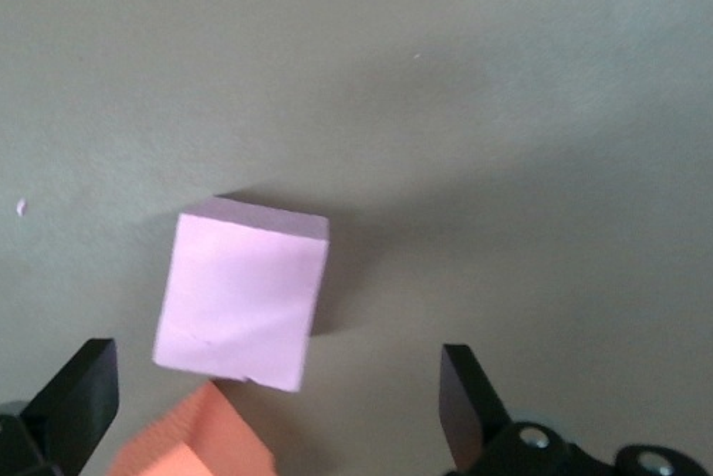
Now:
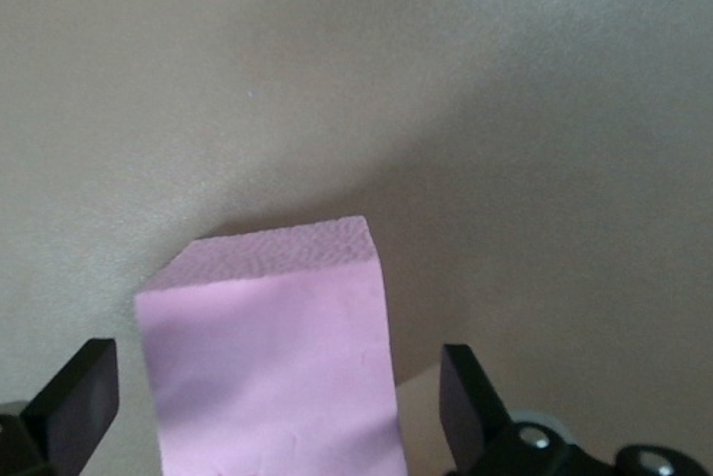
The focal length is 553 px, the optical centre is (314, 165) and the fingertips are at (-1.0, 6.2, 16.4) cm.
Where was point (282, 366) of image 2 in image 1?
[251, 284]
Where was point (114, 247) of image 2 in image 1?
[157, 182]
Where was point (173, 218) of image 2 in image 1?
[203, 176]
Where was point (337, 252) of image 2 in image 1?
[304, 231]
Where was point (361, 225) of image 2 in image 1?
[323, 222]
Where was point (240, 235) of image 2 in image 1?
[244, 203]
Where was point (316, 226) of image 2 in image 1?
[295, 214]
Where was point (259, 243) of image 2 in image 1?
[256, 211]
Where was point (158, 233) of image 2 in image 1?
[190, 183]
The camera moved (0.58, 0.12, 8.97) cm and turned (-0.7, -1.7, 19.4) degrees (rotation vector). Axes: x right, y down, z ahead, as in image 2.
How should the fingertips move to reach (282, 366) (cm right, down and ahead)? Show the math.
In image 1: (251, 284)
Lens distortion: small
Without the rotation = (251, 284) rotated by (0.7, 1.7, -19.4) degrees = (309, 288)
Parallax in y = 288 - 366 = -78 px
Pixels from centre = 288 - 165 = 123 px
Depth = (focal length * move down - pixels from centre * move ahead) / parallax = (553 * 0.12 - 123 * 8.97) / (-78) = (66.36 - 1103.31) / (-78) = -1036.95 / (-78) = 13.3 cm
Right of the camera = (x - centre x) * depth / focal length = (282 - 314) * 13.3 / 553 = -0.8 cm
Down from the camera = (y - centre y) * depth / focal length = (366 - 165) * 13.3 / 553 = 4.8 cm
Offset = (right, down, depth) - fingertips = (-0.8, 4.8, 13.3) - (-1.0, 6.2, 16.4) = (0.2, -1.4, -3.1) cm
Would the fingertips close on that exact spot? maybe
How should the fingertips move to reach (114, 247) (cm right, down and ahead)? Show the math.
In image 1: (157, 182)
Lens distortion: small
Without the rotation = (157, 182) rotated by (0.7, 1.7, -19.4) degrees = (188, 223)
Parallax in x = 188 - 114 = 74 px
Pixels from centre = 188 - 314 = -126 px
Depth = (focal length * move right - pixels from centre * move ahead) / parallax = (553 * 0.58 - (-126) * 8.97) / 74 = (320.74 - (-1130.22)) / 74 = 1450.96 / 74 = 19.6 cm
Right of the camera = (x - centre x) * depth / focal length = (114 - 314) * 19.6 / 553 = -7.1 cm
Down from the camera = (y - centre y) * depth / focal length = (247 - 165) * 19.6 / 553 = 2.9 cm
Offset = (right, down, depth) - fingertips = (-7.1, 2.9, 19.6) - (-1.0, 6.2, 16.4) = (-6.1, -3.3, 3.2) cm
Would the fingertips close on that exact spot? no
